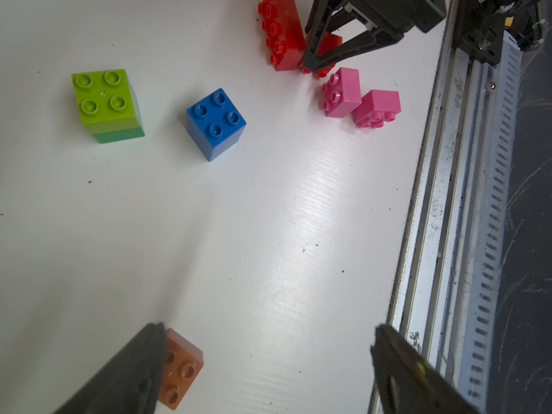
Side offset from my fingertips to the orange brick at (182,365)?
It's 56 mm to the left.
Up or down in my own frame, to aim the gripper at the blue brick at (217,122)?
The gripper should go up.
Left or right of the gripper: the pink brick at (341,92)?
Right.
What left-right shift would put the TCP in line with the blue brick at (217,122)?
Probably 37 mm to the left.
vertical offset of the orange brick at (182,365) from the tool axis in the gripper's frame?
Go 84 mm down.
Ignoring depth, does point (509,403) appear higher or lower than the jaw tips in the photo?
Point (509,403) is lower in the photo.
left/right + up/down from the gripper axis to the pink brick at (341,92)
Go 66 mm to the right and 54 mm up.
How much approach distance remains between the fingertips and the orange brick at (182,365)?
About 40 mm, forward only.
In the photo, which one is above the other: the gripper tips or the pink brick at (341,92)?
The pink brick at (341,92) appears above the gripper tips in the photo.
